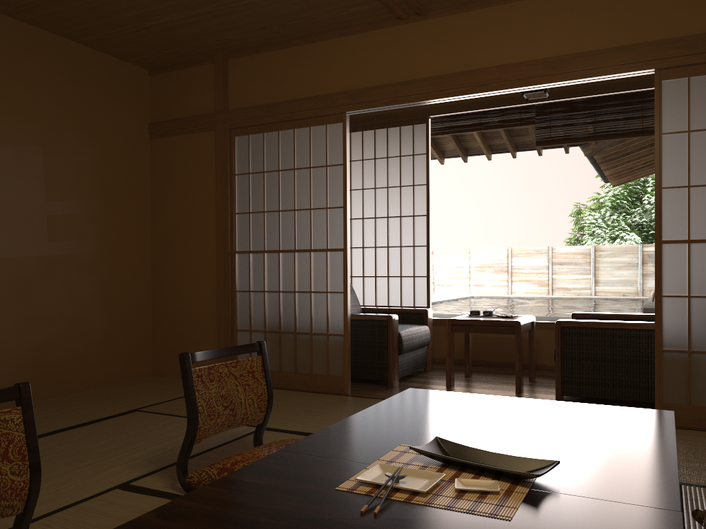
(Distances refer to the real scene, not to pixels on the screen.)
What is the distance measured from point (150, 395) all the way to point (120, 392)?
255 millimetres

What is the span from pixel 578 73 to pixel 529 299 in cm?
729

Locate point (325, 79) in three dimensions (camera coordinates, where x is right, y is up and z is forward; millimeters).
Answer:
(-194, 1370, 4245)

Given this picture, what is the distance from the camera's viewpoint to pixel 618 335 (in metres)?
3.74

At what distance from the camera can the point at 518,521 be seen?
122 centimetres

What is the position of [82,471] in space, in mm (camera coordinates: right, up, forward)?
(-1163, -838, 2628)

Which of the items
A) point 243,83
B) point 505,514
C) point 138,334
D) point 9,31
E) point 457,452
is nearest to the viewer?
point 505,514

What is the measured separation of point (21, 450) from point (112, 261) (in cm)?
315

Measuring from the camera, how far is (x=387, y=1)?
3680mm

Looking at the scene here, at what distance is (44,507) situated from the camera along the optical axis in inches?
87.6

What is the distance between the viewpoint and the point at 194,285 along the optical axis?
15.8 feet

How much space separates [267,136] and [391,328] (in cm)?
471

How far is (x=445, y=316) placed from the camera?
20.6 ft

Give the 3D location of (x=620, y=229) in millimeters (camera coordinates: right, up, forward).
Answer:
(6291, 1124, 14395)

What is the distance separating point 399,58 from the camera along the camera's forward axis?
399 centimetres

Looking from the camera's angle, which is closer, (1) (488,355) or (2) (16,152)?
(2) (16,152)

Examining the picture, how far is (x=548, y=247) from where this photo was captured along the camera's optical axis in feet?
36.4

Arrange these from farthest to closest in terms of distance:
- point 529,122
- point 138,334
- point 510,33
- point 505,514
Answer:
1. point 529,122
2. point 138,334
3. point 510,33
4. point 505,514

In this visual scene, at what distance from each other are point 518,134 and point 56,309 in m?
4.92

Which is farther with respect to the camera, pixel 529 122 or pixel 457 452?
pixel 529 122

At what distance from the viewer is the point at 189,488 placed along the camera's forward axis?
2.33 meters

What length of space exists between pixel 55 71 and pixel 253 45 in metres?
1.37

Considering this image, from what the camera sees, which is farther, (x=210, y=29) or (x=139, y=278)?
(x=139, y=278)
